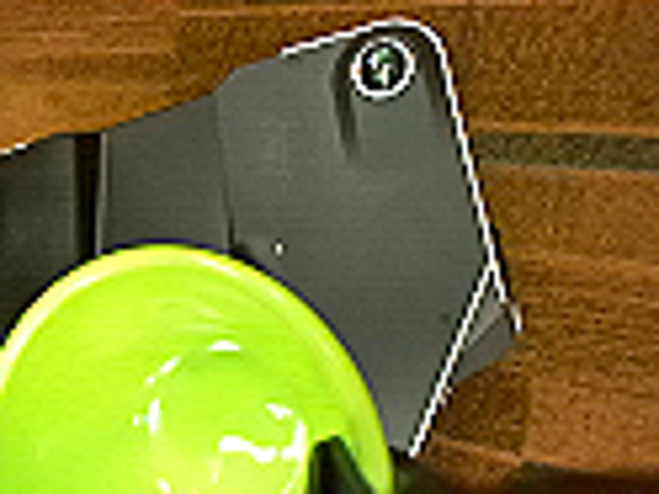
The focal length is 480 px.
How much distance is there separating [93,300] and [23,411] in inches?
1.45

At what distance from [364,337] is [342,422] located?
29.9cm

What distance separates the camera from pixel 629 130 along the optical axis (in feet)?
2.116

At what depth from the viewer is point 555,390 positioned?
651mm

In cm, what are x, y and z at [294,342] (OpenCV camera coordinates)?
(-1.0, 2.7, 13.6)

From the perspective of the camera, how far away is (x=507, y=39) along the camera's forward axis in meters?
0.684

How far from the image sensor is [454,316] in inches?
16.00

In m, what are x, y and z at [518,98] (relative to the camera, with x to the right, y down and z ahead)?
(0.253, -0.202, 0.676)

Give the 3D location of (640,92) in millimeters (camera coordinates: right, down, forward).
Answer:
(390, -195, 645)

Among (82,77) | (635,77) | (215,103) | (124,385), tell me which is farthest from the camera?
(82,77)

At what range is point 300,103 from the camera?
466mm

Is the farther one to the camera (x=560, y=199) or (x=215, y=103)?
(x=560, y=199)

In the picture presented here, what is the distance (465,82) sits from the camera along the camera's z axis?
0.693 metres

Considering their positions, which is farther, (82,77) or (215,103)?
(82,77)

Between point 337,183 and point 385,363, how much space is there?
6.61 inches

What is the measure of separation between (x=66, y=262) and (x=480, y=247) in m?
0.448

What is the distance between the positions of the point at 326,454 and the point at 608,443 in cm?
66.2

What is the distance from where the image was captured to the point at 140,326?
0.475ft

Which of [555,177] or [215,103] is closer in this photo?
[215,103]

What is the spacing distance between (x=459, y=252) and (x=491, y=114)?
34.7 cm

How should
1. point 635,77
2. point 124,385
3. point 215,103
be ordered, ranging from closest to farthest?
point 124,385
point 215,103
point 635,77

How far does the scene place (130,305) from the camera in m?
0.138

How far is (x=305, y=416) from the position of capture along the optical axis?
0.148m
